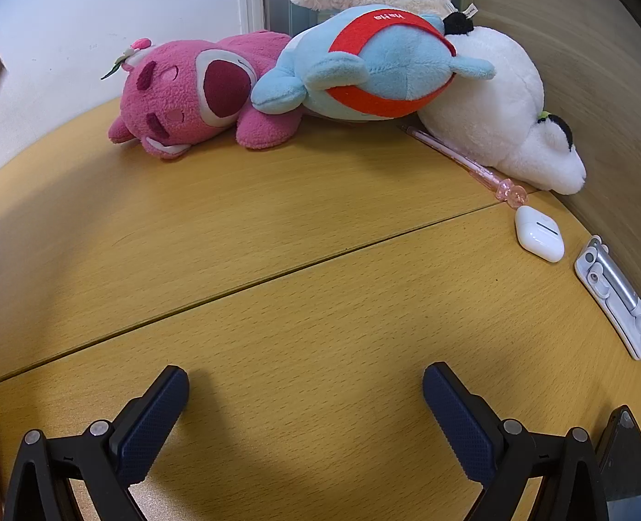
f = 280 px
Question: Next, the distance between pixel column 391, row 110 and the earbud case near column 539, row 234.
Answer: about 0.134 m

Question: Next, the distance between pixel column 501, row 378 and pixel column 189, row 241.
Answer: about 0.190 m

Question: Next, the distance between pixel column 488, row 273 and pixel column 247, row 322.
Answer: about 0.141 m

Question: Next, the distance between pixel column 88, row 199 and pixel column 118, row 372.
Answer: about 0.194 m

